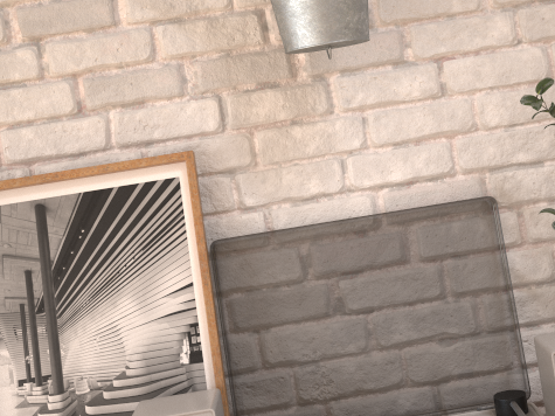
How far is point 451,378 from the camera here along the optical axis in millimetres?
1849

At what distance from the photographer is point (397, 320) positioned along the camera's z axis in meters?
1.85

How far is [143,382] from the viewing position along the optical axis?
179 centimetres

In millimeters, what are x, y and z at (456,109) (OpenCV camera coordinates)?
(321, -176, 1843)

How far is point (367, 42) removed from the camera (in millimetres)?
1835

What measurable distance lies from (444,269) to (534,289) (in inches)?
6.7

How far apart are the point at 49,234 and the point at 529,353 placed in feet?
2.86

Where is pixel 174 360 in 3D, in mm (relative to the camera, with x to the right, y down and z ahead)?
(-172, 253, 1795)

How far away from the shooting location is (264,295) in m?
1.86

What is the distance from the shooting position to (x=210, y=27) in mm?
1839

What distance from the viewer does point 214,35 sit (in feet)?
6.04

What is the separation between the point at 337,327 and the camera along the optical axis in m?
1.86

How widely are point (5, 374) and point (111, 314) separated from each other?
0.20 meters

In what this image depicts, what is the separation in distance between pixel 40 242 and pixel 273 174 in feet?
1.38

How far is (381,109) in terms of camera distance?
6.06 feet

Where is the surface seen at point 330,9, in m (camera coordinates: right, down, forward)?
(0.08, -0.31, 1.59)

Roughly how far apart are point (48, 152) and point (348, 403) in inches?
27.1

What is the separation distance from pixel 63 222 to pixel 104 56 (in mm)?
300
